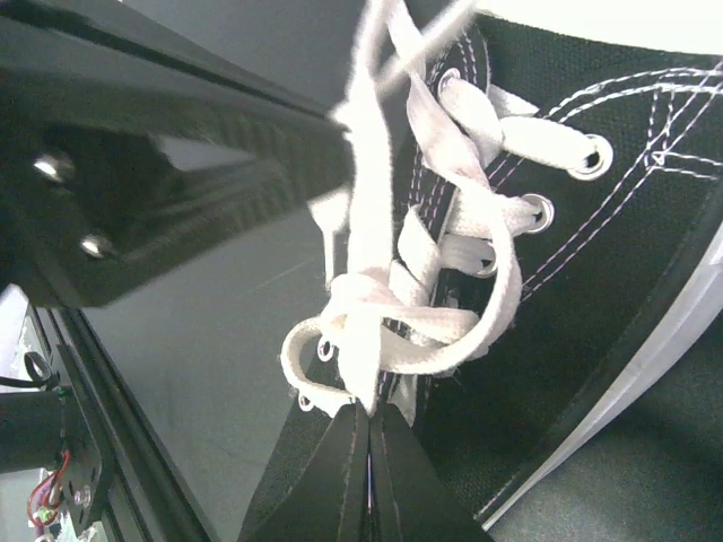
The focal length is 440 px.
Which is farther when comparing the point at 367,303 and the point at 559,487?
the point at 559,487

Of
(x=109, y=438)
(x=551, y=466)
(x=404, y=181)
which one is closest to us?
(x=551, y=466)

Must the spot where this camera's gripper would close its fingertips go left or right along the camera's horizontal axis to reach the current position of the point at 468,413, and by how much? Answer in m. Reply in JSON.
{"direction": "right", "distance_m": 0.024}

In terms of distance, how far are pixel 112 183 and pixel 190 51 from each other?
3.7 cm

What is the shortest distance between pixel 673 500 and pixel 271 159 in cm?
12.2

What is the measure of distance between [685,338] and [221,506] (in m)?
0.219

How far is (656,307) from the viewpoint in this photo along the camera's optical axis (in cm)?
8.8

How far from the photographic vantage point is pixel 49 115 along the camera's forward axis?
0.279 feet

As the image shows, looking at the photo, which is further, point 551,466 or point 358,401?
point 551,466

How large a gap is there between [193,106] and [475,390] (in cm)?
9.0

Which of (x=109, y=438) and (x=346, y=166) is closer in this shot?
(x=346, y=166)

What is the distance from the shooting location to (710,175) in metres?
0.082

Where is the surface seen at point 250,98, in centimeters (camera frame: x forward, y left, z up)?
(9.8, 2.4, 3.9)

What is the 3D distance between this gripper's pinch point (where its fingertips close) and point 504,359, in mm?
36

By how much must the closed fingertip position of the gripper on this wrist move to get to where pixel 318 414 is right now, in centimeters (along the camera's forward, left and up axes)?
(3.5, 1.4, -0.9)

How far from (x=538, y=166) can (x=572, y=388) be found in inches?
1.95

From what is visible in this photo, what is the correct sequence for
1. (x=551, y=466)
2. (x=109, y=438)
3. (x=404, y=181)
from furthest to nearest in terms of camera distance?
1. (x=109, y=438)
2. (x=404, y=181)
3. (x=551, y=466)

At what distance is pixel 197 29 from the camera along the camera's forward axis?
338mm

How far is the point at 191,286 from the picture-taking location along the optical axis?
0.282m

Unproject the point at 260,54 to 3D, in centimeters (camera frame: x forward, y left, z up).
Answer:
(26.3, 5.8, 13.0)

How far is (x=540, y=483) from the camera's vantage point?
0.387 ft

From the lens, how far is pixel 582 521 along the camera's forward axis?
0.111 meters

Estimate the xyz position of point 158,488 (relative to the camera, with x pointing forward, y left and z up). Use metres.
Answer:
(0.273, 0.124, -0.135)

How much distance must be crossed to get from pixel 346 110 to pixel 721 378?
0.343ft

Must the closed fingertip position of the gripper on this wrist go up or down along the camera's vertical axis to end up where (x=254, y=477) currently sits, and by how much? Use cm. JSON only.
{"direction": "down", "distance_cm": 6.4}

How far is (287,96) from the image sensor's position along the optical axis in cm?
10.5

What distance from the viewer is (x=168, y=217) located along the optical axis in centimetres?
11.5
